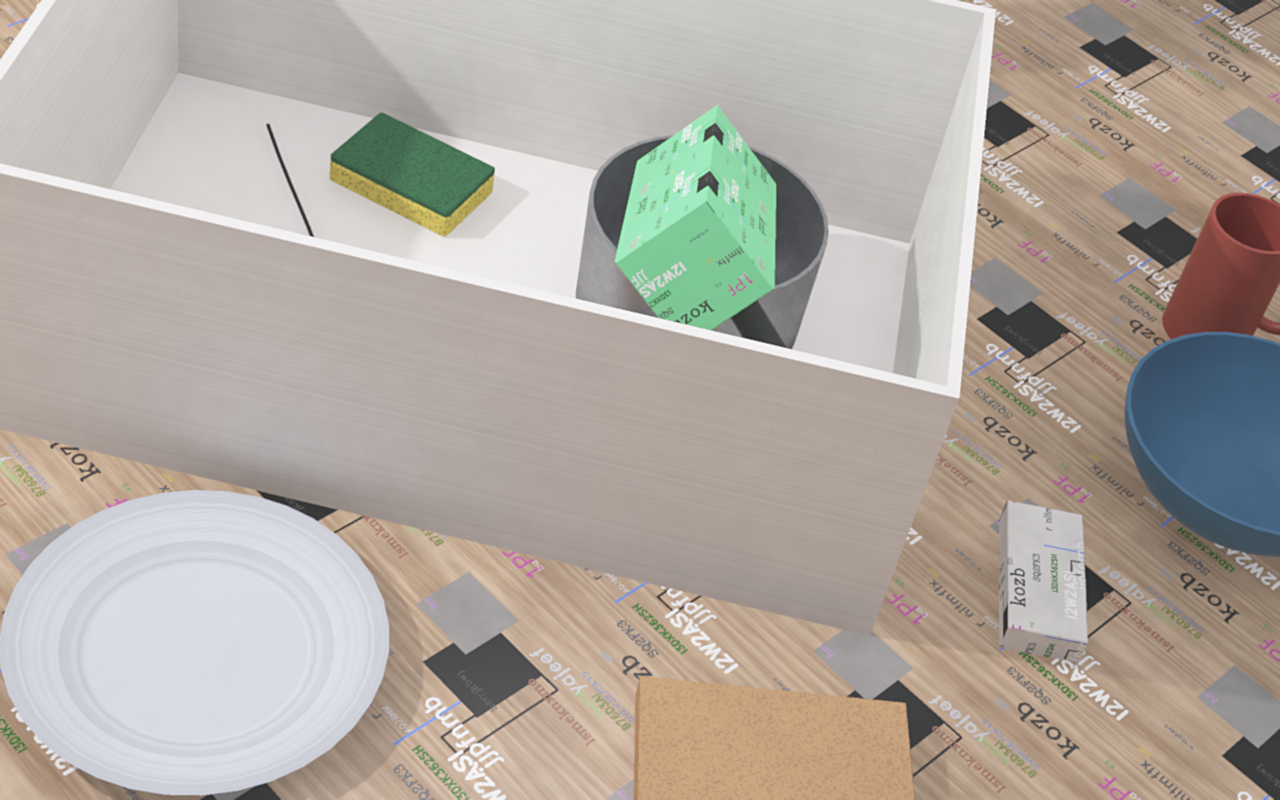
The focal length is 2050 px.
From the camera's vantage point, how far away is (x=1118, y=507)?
142.8 cm

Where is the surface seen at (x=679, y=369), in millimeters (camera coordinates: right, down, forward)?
(23, -18, 1181)

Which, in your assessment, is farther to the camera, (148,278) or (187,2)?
(187,2)

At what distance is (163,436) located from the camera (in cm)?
130.0

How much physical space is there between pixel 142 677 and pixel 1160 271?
0.858 m

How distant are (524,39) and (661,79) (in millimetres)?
106

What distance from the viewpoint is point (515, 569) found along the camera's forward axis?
1.307 m

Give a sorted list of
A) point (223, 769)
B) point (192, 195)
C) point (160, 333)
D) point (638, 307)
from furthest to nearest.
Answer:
point (192, 195) > point (638, 307) > point (160, 333) > point (223, 769)

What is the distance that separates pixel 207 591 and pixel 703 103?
1.766ft

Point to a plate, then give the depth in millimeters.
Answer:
(194, 642), 1225 millimeters

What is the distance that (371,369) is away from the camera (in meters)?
1.225

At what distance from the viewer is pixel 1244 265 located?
58.46 inches

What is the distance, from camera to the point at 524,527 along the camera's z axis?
4.264 feet

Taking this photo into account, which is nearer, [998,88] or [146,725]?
[146,725]

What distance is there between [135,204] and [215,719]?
0.301m

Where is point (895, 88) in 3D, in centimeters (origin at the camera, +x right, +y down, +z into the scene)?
(18.6, -22.7, 149.3)

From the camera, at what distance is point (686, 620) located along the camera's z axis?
1.299m

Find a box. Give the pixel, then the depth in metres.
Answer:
(1042, 582), 1.338 metres

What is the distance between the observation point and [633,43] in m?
1.506
